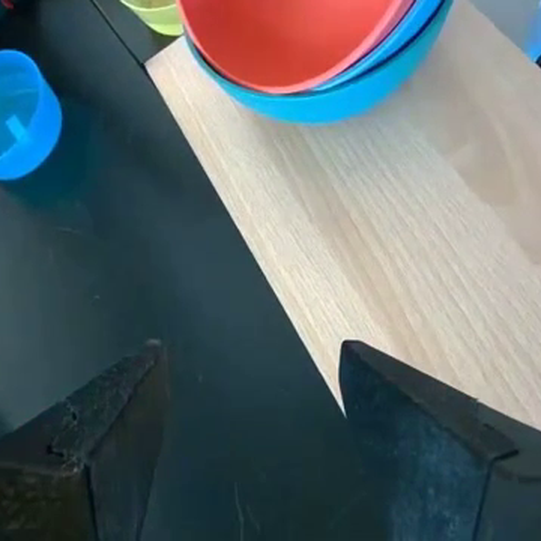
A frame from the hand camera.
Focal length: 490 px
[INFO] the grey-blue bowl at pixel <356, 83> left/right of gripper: right
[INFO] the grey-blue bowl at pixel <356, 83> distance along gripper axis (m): 0.173
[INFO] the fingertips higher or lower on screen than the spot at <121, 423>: higher
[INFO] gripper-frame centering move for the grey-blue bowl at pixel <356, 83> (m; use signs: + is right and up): [0.065, 0.064]
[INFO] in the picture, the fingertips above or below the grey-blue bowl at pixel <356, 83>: below
